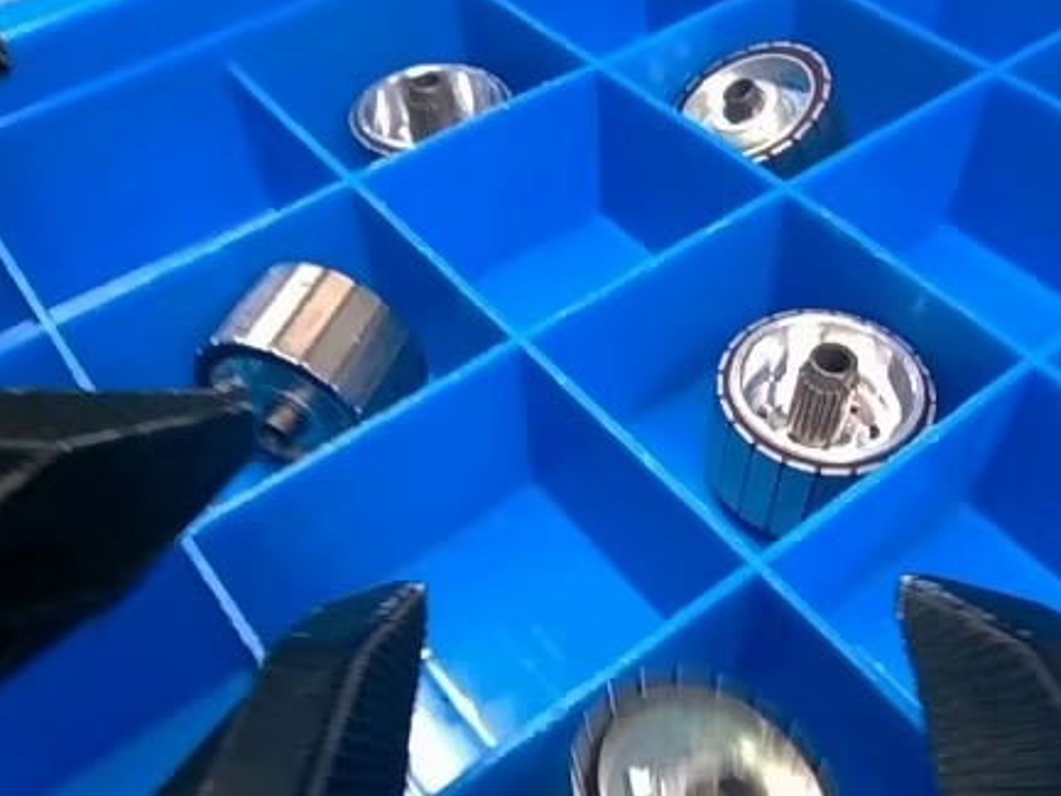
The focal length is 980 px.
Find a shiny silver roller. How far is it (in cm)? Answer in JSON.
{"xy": [824, 393], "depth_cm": 14.9}
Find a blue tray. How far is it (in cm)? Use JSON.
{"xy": [574, 251], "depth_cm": 20.7}
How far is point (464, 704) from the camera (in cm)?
15.1
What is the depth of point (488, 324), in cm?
15.5
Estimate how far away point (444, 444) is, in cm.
15.1
